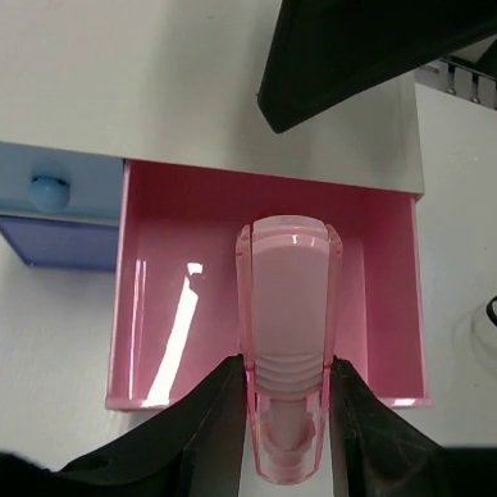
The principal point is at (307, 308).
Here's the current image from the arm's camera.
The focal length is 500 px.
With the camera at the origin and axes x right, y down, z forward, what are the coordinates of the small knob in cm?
(-12.9, -5.8, 24.9)
